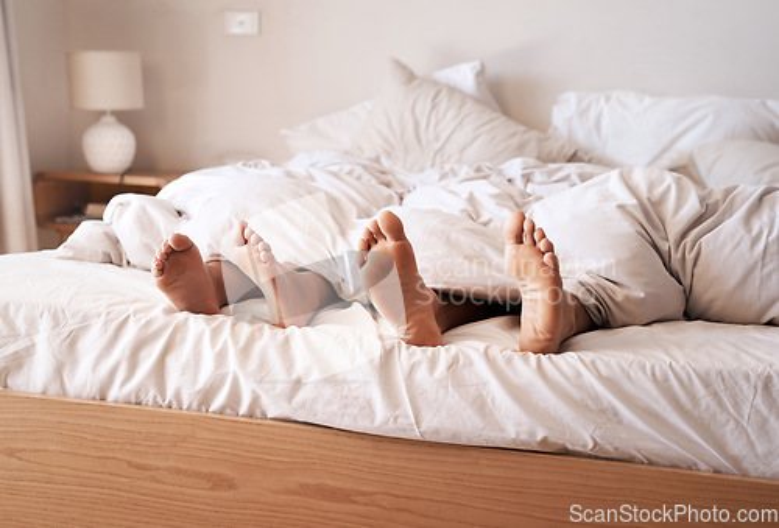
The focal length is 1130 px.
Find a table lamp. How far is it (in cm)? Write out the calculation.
Position in the image: (106, 97)
Endpoints: (102, 52), (112, 172)
Apparent size = sqrt((112 - 102)**2 + (172 - 52)**2) = 120 px
Real size ~ 42.0 cm
Depth = focal length * real size / apparent size = 1130 * 42.0 / 120 = 395.5 cm
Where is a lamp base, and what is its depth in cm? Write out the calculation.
Position in the image: (109, 145)
Endpoints: (103, 116), (114, 173)
Apparent size = sqrt((114 - 103)**2 + (173 - 116)**2) = 58 px
Real size ~ 20.9 cm
Depth = focal length * real size / apparent size = 1130 * 20.9 / 58 = 407.2 cm
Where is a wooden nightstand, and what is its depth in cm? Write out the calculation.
Position in the image: (86, 190)
Endpoints: (36, 206), (183, 172)
Apparent size = sqrt((183 - 36)**2 + (206 - 172)**2) = 151 px
Real size ~ 55.6 cm
Depth = focal length * real size / apparent size = 1130 * 55.6 / 151 = 416.1 cm
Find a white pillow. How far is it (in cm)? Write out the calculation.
Position in the image: (444, 128)
Endpoints: (368, 116), (574, 150)
Apparent size = sqrt((574 - 368)**2 + (150 - 116)**2) = 209 px
Real size ~ 69.6 cm
Depth = focal length * real size / apparent size = 1130 * 69.6 / 209 = 376.3 cm
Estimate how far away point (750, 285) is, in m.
2.555
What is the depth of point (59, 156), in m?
4.351
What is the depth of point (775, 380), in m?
2.338
